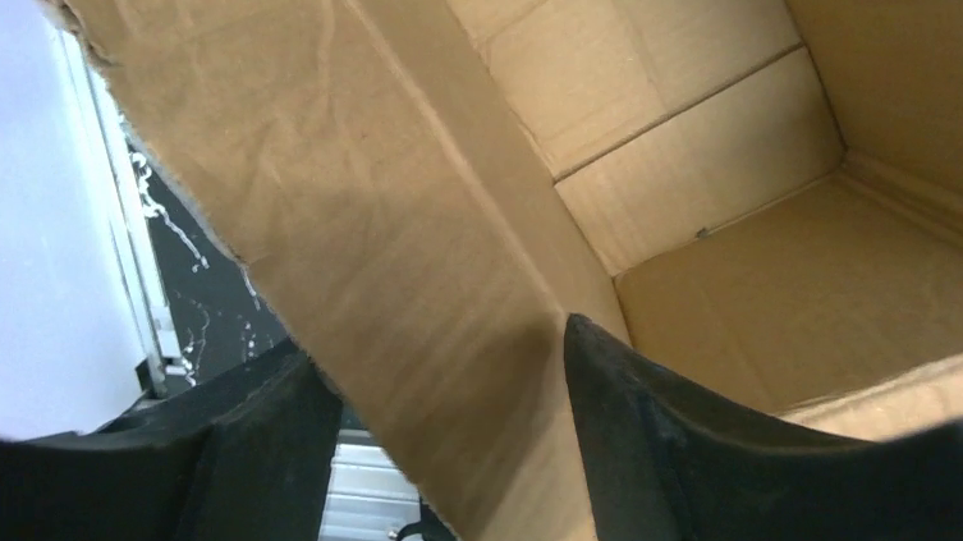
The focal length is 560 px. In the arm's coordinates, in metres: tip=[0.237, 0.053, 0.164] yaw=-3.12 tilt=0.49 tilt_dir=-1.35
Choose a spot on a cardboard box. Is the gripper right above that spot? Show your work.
Cardboard box: at (799, 196)
Going straight down, the gripper lands at: (455, 321)
Gap right in the image ~ 0.149 m
Gap up in the image ~ -0.001 m
Image right, in the arm's axes = (cos(yaw), sin(yaw)) = (cos(-3.12), sin(-3.12)) = (-1.000, -0.022)
Image up, in the arm's axes = (-sin(yaw), cos(yaw)) = (0.022, -1.000)
Move = gap right * image right + gap up * image up = 0.149 * (-1.000, -0.022) + (-0.001) * (0.022, -1.000) = (-0.149, -0.002) m
Target = tip + move = (0.237, 0.053) + (-0.149, -0.002) = (0.088, 0.051) m
Length of the move = sqrt((-0.149)**2 + (-0.002)**2) = 0.149 m
Lined up (within 0.02 m)? 0.149 >= 0.02, so no
